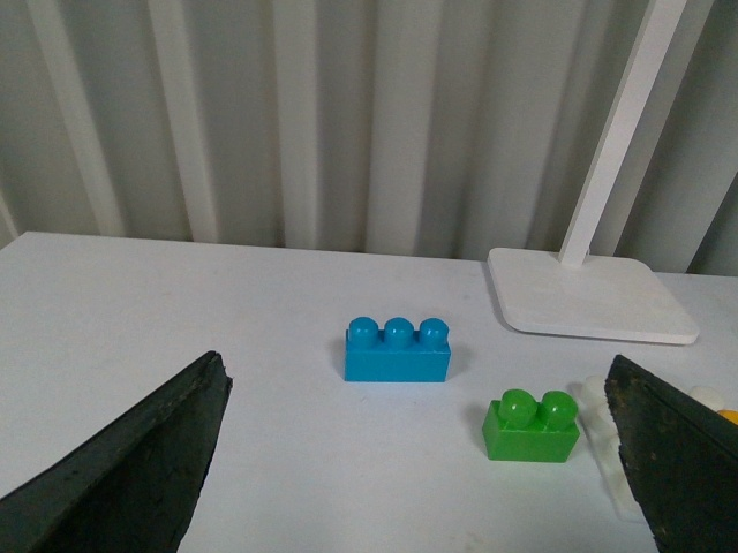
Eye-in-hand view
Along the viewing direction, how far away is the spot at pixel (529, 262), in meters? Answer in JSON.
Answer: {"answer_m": 0.632}
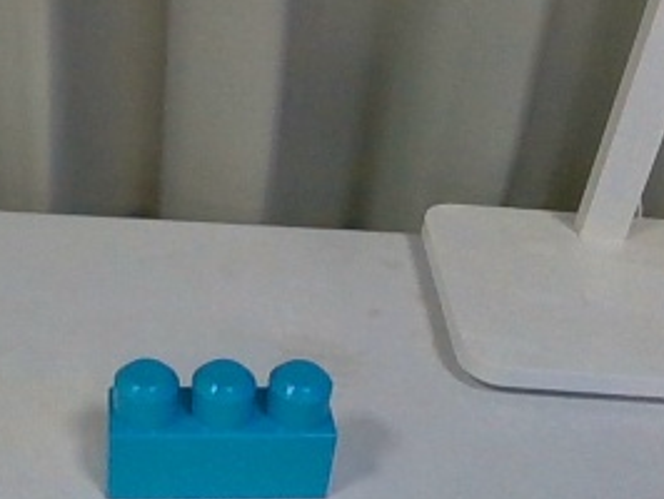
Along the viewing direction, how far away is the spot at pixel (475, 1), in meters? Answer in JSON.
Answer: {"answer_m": 0.632}
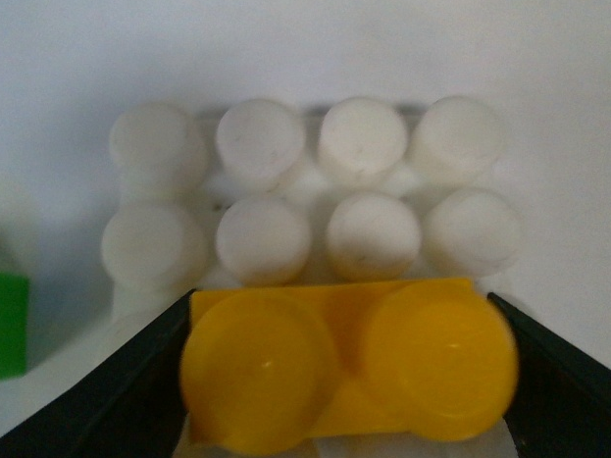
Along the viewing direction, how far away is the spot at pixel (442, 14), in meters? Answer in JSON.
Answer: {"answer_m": 0.169}
